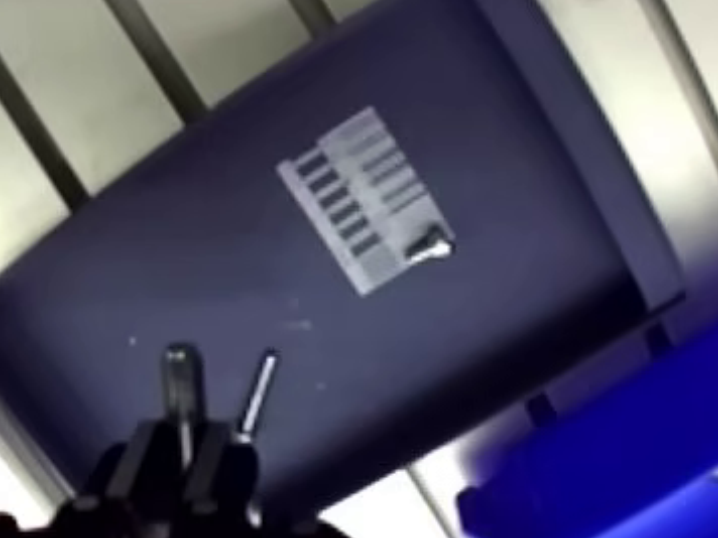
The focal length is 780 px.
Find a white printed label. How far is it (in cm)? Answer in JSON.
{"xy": [360, 186], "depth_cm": 23.8}
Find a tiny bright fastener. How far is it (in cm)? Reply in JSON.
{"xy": [430, 246], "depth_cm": 23.7}
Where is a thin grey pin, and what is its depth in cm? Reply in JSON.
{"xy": [255, 393], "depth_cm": 26.1}
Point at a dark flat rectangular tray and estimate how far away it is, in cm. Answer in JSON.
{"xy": [521, 196], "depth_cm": 23.7}
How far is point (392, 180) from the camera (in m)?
0.237
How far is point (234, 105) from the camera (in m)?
0.219
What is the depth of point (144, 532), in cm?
14.0
